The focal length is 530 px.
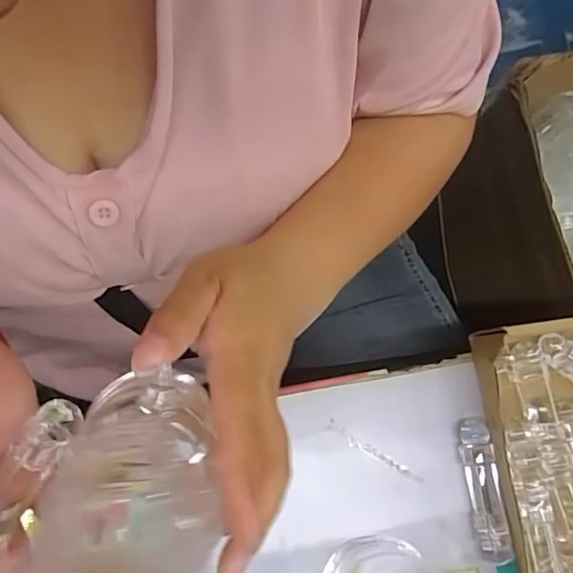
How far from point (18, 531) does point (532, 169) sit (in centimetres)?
56.5

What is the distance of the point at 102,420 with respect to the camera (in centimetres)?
20.4

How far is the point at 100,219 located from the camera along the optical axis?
0.890 ft

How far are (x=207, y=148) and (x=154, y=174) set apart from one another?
0.097ft

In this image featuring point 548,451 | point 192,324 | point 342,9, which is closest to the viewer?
point 192,324

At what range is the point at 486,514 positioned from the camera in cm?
37.6

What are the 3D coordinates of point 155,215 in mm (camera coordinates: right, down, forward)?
(-69, -37, 280)

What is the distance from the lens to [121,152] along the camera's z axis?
27.4cm

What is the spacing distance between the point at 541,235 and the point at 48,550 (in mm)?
541

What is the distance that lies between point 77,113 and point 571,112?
64.2 centimetres

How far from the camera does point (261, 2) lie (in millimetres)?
231

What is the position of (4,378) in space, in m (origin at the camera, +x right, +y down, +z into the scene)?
(-0.134, 0.044, 0.245)

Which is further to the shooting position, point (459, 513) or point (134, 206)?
point (459, 513)

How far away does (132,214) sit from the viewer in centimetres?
27.5

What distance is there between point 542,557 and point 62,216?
36.6cm

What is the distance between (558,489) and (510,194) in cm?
33.9

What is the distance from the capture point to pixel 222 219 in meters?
0.30

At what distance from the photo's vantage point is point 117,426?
0.667 feet

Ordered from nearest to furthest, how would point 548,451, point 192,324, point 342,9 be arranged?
1. point 192,324
2. point 342,9
3. point 548,451

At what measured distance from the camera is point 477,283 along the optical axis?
0.65 meters

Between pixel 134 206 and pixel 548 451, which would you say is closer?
pixel 134 206

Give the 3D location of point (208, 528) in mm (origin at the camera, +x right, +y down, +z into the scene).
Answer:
(-29, 91, 195)

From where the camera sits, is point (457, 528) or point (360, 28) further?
point (457, 528)
